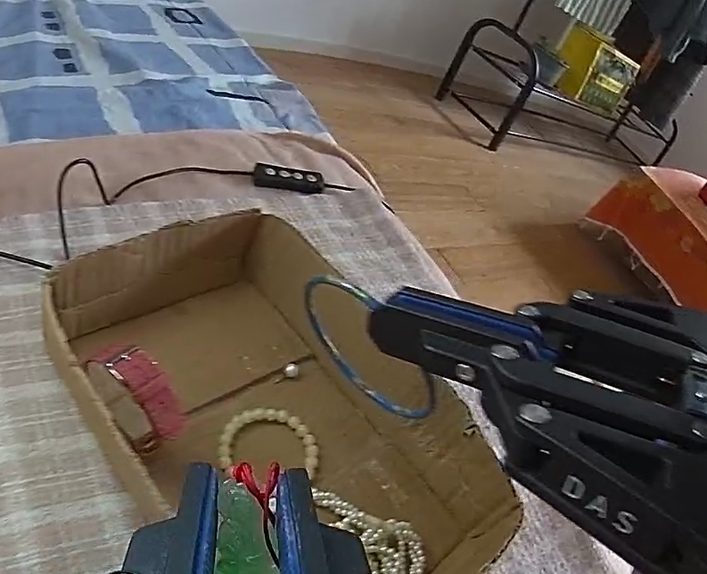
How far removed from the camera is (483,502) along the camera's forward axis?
0.999 feet

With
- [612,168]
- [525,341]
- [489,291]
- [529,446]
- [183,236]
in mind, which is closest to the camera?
[529,446]

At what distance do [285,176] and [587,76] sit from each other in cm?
180.1

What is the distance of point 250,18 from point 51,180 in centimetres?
139.6

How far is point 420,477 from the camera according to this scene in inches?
13.07

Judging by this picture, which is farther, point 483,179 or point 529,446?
point 483,179

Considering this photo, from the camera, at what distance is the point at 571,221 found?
1.665m

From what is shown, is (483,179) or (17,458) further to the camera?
(483,179)

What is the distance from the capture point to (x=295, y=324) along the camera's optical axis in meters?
0.379

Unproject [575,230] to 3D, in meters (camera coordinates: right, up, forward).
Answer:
(0.702, 0.187, 1.624)

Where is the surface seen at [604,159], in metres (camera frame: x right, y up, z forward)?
(1.238, 0.633, 2.437)

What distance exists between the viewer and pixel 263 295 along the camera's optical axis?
391 mm

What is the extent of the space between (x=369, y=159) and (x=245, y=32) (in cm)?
65.4

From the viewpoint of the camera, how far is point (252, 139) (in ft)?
1.828

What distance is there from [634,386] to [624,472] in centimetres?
6.5

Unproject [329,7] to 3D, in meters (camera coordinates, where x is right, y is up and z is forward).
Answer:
(-0.041, 0.939, 1.680)

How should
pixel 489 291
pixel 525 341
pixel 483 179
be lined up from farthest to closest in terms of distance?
pixel 483 179 → pixel 489 291 → pixel 525 341

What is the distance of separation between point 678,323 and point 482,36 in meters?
2.000

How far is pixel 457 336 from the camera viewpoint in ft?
0.539

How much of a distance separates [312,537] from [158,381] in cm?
17.7

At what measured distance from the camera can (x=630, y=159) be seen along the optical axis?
2.735 meters

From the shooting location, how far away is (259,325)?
370 mm

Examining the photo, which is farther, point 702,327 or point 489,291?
point 489,291
